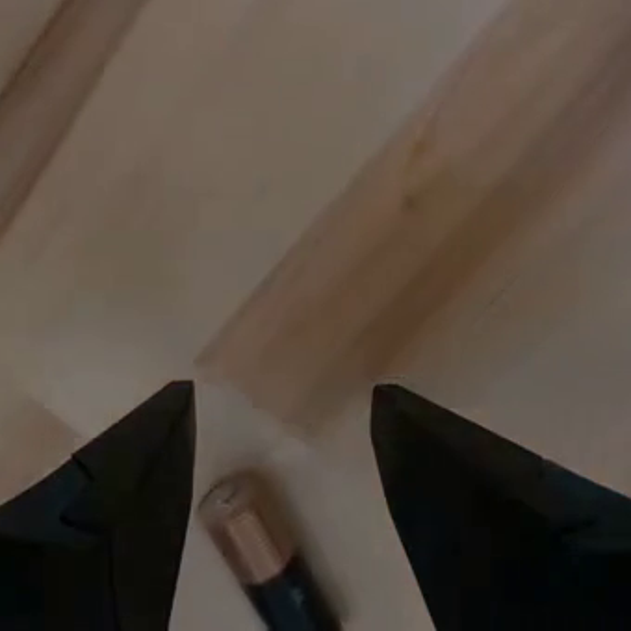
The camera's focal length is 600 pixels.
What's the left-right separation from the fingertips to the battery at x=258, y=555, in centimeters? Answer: left: 0.3
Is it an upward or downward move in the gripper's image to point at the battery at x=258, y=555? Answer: down
